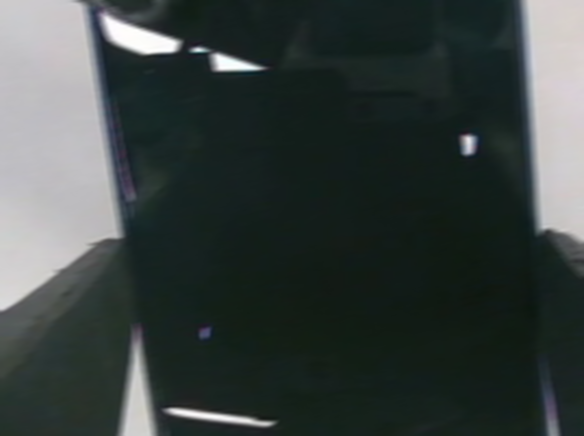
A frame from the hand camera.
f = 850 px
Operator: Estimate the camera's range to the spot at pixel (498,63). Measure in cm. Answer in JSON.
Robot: {"answer_cm": 13.9}
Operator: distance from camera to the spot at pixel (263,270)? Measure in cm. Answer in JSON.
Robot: {"answer_cm": 14.9}
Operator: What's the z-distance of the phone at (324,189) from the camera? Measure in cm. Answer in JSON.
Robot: {"answer_cm": 14.5}
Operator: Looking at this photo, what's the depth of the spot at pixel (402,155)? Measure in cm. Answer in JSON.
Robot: {"answer_cm": 14.3}
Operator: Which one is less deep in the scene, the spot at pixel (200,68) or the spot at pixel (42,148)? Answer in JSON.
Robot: {"answer": "spot at pixel (200,68)"}
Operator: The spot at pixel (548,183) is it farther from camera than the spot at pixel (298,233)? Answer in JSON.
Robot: {"answer": true}
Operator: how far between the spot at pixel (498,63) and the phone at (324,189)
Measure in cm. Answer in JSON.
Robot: {"answer_cm": 3.6}
